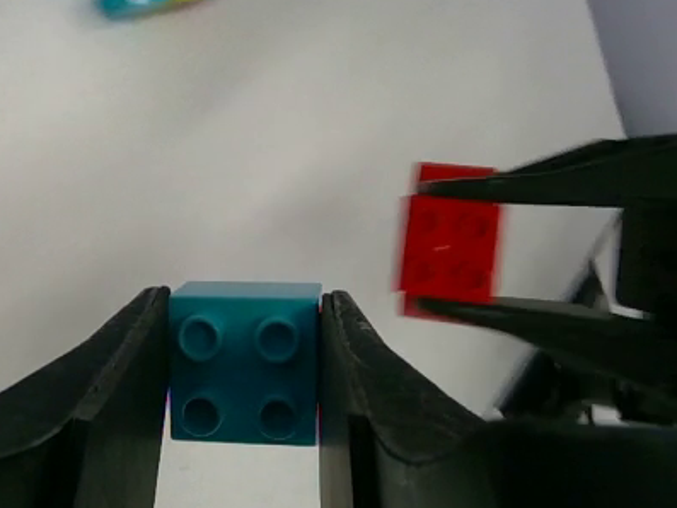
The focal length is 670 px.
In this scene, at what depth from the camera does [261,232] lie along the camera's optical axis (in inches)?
16.04

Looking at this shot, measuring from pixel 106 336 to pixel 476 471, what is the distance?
0.081 metres

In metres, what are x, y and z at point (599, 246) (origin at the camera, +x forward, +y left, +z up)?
(0.719, -0.266, 0.009)

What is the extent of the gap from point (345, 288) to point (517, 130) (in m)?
0.248

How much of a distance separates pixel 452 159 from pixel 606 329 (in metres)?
0.353

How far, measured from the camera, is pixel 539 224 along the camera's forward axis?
2.091ft

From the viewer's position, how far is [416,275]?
0.211 meters

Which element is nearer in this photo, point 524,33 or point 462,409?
point 462,409

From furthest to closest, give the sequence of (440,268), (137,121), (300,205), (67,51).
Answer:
(300,205), (137,121), (67,51), (440,268)

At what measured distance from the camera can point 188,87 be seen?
36.3 centimetres

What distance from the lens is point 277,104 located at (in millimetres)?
410

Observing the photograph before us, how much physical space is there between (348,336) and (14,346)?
0.813 ft

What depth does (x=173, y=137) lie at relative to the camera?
14.13 inches

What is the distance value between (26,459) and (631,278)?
22.1cm

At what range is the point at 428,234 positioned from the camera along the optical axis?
20.9 cm

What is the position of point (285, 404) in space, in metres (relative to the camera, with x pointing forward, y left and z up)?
(0.137, 0.011, -0.031)

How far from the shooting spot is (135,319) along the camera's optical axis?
120 millimetres

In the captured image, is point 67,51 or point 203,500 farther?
point 203,500

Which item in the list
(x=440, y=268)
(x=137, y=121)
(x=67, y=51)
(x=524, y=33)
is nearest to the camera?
(x=440, y=268)

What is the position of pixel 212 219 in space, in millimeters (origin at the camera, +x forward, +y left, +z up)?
(380, 73, 20)

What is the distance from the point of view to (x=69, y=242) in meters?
0.319

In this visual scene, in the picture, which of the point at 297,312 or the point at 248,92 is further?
the point at 248,92

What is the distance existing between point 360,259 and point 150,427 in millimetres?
355
